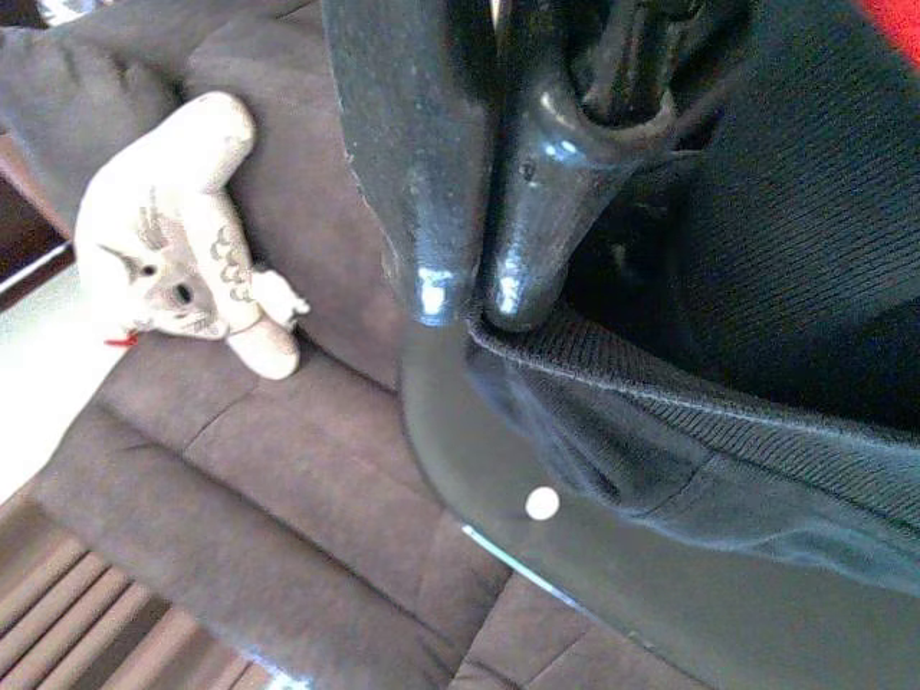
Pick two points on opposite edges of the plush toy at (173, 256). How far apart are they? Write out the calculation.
Physical span ≈ 21.4 cm
Endpoints: (79, 284), (245, 235)
Span in pixels = sqrt((245 - 79)^2 + (284 - 235)^2) = 173 px
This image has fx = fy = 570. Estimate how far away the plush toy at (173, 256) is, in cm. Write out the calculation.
Distance from the camera = focal length * physical span / span in pixels = 570 * 21.4 / 173 = 70.5 cm
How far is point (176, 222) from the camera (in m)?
0.677
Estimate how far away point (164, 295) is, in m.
0.718
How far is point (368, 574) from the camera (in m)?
0.854
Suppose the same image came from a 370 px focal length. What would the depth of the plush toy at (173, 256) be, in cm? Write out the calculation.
Distance from the camera = focal length * physical span / span in pixels = 370 * 21.4 / 173 = 45.8 cm
